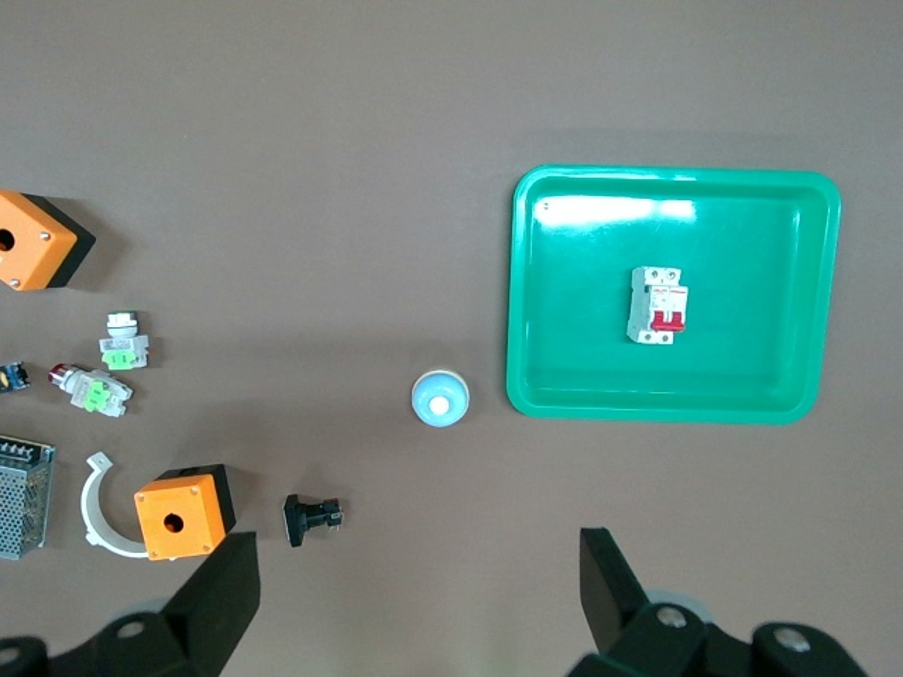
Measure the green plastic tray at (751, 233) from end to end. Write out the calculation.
Physical size ≈ 33.1 cm
Edge pixels: (509, 289), (828, 299)
Apparent size = √((828 − 509)² + (299 − 289)²) = 319 px
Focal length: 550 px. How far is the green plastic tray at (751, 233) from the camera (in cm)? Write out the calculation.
Distance = focal length × physical size ÷ apparent size = 550 × 33.1 ÷ 319 = 57.1 cm
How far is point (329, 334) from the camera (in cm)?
60.6
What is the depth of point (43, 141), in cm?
58.0
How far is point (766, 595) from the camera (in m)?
0.641
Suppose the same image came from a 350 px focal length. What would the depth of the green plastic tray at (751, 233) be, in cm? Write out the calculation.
Distance = focal length × physical size ÷ apparent size = 350 × 33.1 ÷ 319 = 36.3 cm
